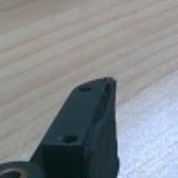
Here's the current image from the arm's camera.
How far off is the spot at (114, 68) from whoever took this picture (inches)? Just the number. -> 6.4
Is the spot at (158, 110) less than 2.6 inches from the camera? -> no
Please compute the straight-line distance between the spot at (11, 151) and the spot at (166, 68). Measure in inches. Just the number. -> 2.7
